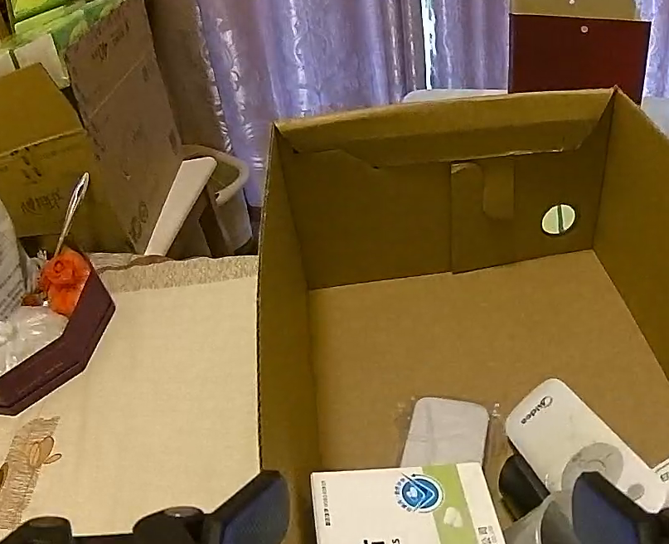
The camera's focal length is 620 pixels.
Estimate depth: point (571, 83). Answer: 43.8 centimeters
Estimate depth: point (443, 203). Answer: 38.3 centimeters
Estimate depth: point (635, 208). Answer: 33.9 centimeters
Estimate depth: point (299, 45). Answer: 149.6 centimeters
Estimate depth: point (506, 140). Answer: 35.3 centimeters
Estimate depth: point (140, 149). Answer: 112.7 centimeters
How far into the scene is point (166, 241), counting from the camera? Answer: 110.2 centimeters
